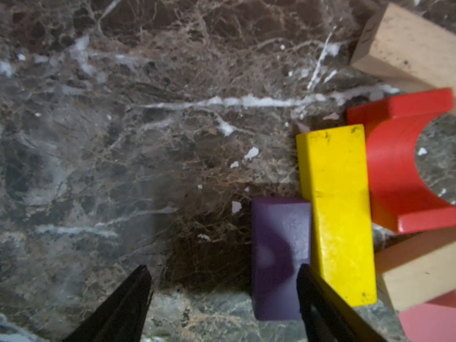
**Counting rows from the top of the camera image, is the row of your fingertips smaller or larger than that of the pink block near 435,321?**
smaller

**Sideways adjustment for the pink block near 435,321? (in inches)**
right 5.1 inches

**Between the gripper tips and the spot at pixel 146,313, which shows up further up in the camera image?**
the gripper tips

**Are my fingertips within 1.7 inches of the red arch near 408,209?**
nope

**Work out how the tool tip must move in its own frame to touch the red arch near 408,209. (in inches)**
right 3.3 inches; up 1.3 inches; forward 0.3 inches

